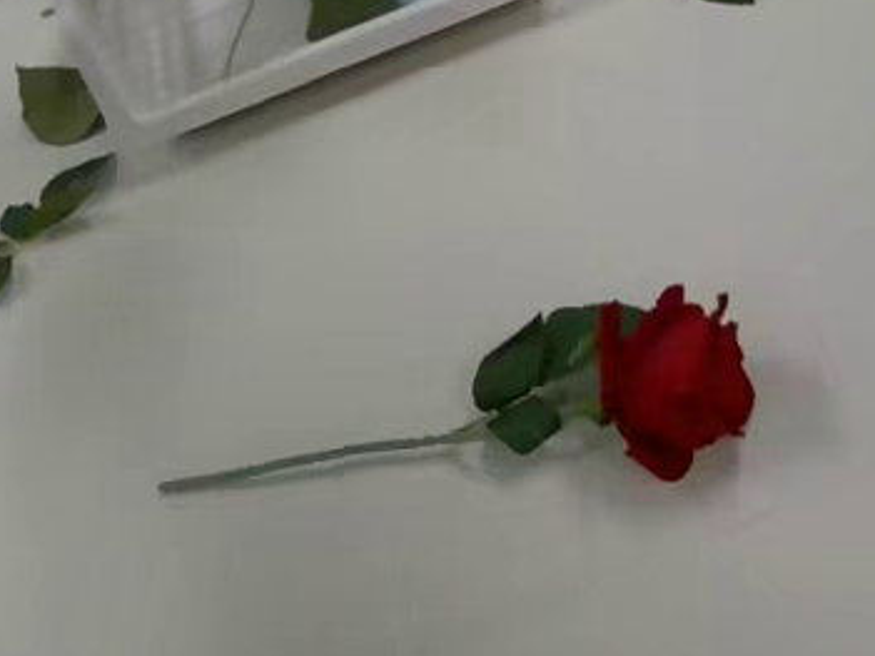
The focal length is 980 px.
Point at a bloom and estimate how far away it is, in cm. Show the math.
Location: (681, 382)
Opposite edges: (652, 310), (695, 454)
Size in pixels = sqrt((695 - 652)^2 + (454 - 310)^2) = 150 px
Physical size ≈ 6.8 cm
Depth = focal length * physical size / size in pixels = 980 * 6.8 / 150 = 44.4 cm
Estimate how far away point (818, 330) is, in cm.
48.5
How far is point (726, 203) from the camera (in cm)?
55.5
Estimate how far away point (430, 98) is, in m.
0.697
